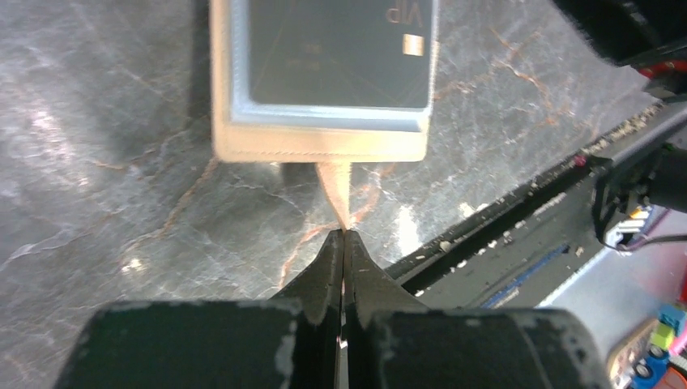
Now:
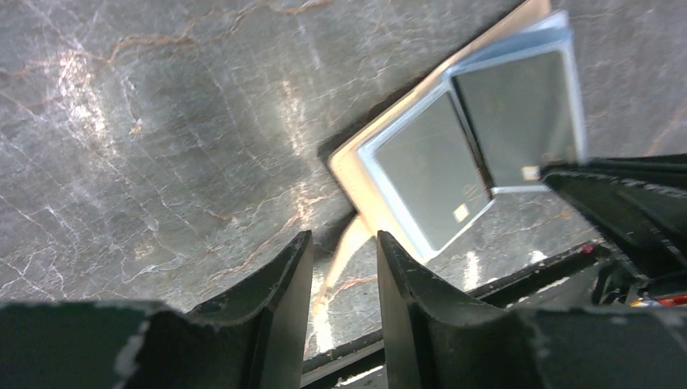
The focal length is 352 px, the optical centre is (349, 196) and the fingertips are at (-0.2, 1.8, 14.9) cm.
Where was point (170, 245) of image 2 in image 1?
[47, 214]
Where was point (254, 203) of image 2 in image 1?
[156, 143]
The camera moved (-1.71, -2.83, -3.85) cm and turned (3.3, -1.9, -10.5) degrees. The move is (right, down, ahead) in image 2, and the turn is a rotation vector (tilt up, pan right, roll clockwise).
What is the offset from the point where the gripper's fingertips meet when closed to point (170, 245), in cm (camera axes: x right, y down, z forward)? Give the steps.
Same point in image 1: (47, 214)
Lens distortion: small
With the camera's turn undone = (47, 214) rotated by (-3.3, 1.9, 10.5) degrees = (67, 181)
Parallax in x = 67 - 170 = -103 px
Pixels from centre = 67 - 349 = -282 px
Depth = (focal length * move right - pixels from centre * move ahead) / parallax = (352 * (-1.71) - (-282) * (-3.85)) / (-103) = (-601.92 - 1085.7) / (-103) = -1687.62 / (-103) = 16.4 cm
Right of the camera = (x - centre x) * depth / focal length = (170 - 349) * 16.4 / 352 = -8.3 cm
Down from the camera = (y - centre y) * depth / focal length = (245 - 196) * 16.4 / 352 = 2.3 cm
Offset = (right, down, depth) - fingertips = (-8.3, 2.3, 16.4) - (-0.2, 1.8, 14.9) = (-8.1, 0.5, 1.5) cm
Is that point where the fingertips would close? no
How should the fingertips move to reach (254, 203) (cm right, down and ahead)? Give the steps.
Same point in image 1: (156, 143)
Lens distortion: small
With the camera's turn undone = (156, 143) rotated by (-3.3, 1.9, 10.5) degrees = (183, 132)
Parallax in x = 183 - 254 = -71 px
Pixels from centre = 183 - 349 = -166 px
Depth = (focal length * move right - pixels from centre * move ahead) / parallax = (352 * (-1.71) - (-166) * (-3.85)) / (-71) = (-601.92 - 639.1) / (-71) = -1241.02 / (-71) = 17.5 cm
Right of the camera = (x - centre x) * depth / focal length = (254 - 349) * 17.5 / 352 = -4.7 cm
Down from the camera = (y - centre y) * depth / focal length = (203 - 196) * 17.5 / 352 = 0.3 cm
Offset = (right, down, depth) - fingertips = (-4.7, 0.3, 17.5) - (-0.2, 1.8, 14.9) = (-4.5, -1.5, 2.6) cm
Is that point where the fingertips would close? no
